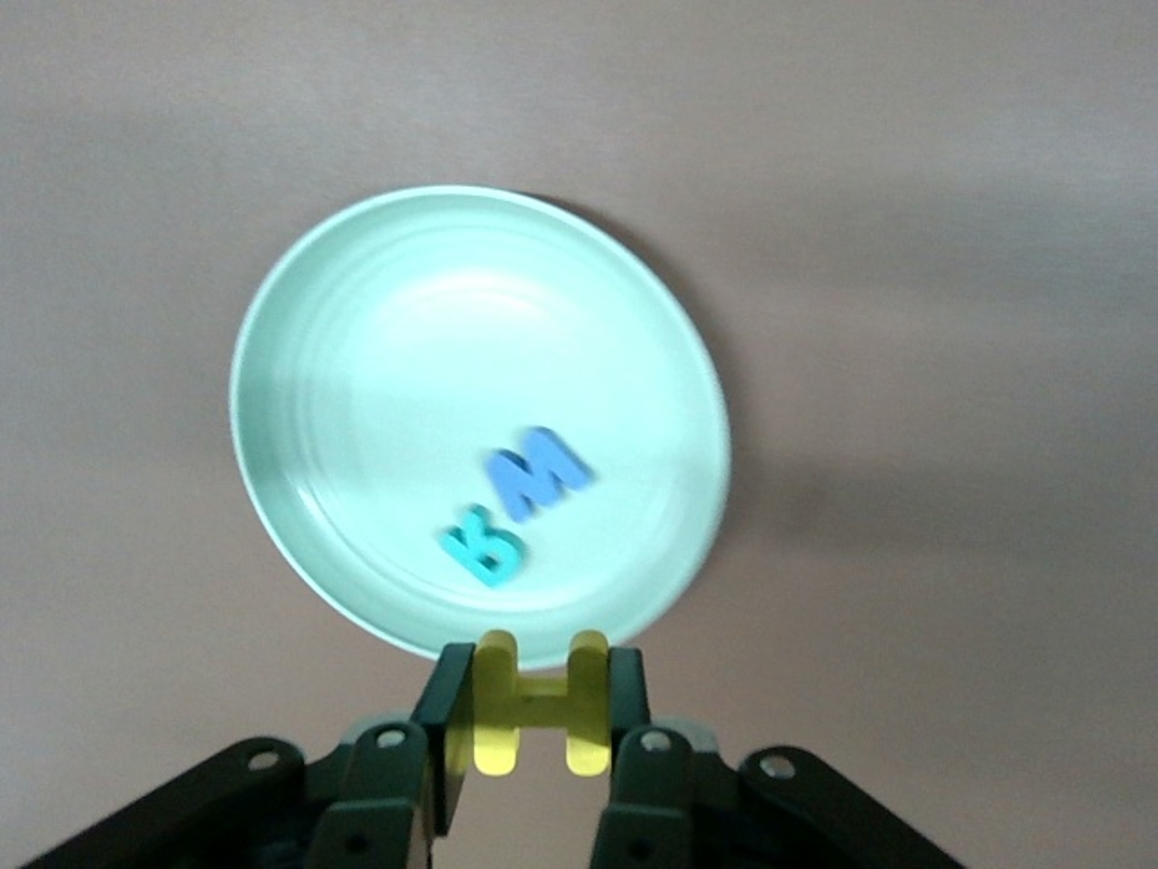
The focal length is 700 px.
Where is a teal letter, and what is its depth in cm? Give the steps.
Location: (482, 544)
Edge pixels: (458, 524), (516, 574)
Apparent size = √((516 - 458)² + (574 - 524)²) = 77 px
Real size ≈ 3.3 cm
Distance = focal length × real size / apparent size = 700 × 3.3 / 77 = 30.0 cm
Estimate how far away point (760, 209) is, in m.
0.252
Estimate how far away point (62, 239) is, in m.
0.297
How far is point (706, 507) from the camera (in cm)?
26.8
